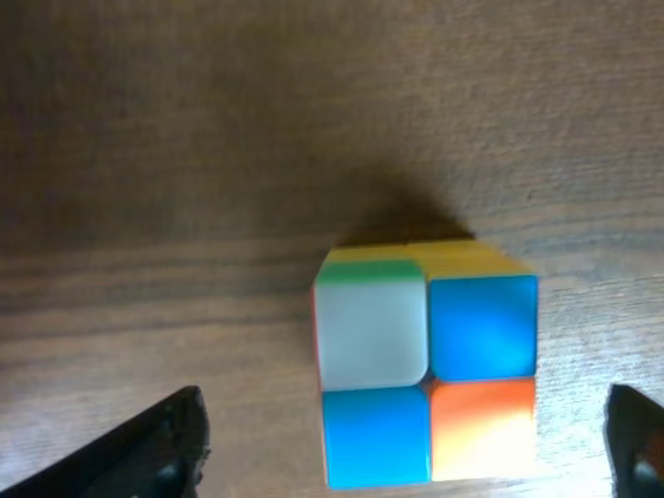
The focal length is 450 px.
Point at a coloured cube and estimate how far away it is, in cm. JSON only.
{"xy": [423, 306], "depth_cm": 9.9}
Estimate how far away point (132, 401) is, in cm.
15.1
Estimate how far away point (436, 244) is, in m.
0.143
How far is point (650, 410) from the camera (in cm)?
8.0
